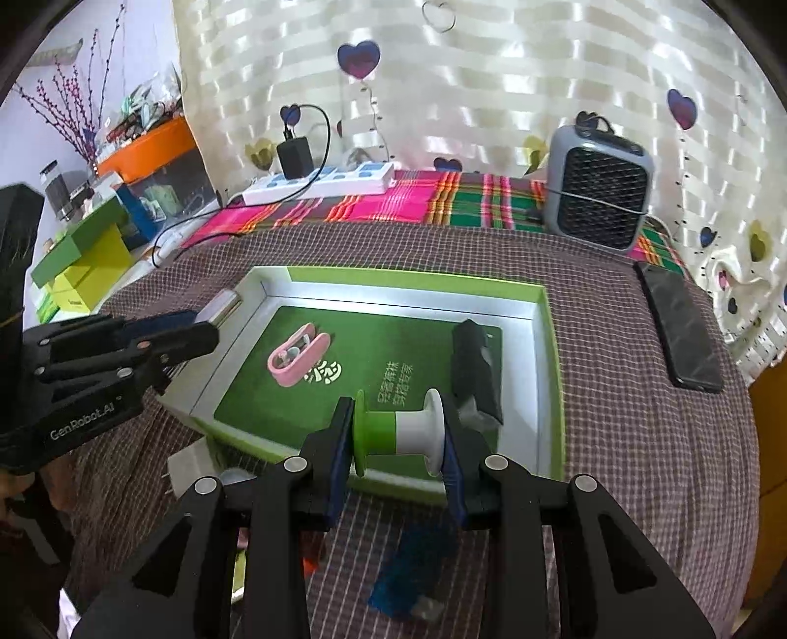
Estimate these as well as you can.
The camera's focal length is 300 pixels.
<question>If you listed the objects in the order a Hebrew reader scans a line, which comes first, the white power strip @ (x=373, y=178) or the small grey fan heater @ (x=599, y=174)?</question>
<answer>the small grey fan heater</answer>
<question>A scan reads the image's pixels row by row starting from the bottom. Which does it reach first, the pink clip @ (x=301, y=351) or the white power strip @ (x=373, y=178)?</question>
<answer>the pink clip</answer>
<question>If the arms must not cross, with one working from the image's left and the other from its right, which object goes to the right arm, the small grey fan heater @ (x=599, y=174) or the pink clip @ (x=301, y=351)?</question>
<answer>the small grey fan heater</answer>
